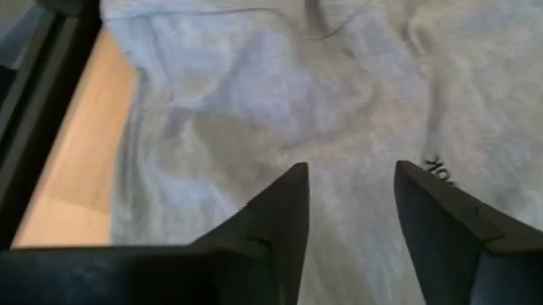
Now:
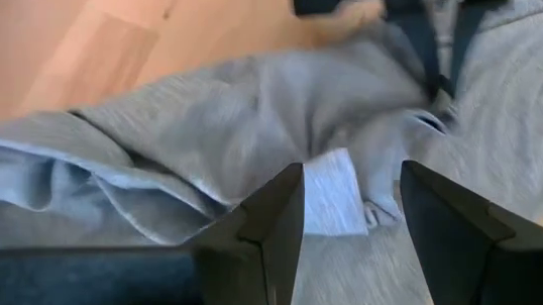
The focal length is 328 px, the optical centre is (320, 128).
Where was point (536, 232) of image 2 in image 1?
on the gripper
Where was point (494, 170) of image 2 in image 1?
out of view
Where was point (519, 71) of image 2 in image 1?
out of view
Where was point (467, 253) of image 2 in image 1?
on the gripper
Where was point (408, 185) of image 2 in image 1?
on the gripper
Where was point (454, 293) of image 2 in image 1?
on the gripper
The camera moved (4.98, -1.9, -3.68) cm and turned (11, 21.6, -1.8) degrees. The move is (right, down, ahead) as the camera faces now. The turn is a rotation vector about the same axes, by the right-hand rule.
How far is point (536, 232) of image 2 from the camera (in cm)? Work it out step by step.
In image 1: it moves with the camera, so can't triangulate
Estimated depth ≈ 6.2 cm
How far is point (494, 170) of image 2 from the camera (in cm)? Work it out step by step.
In image 1: out of view, so can't triangulate
Estimated depth ≈ 27.3 cm
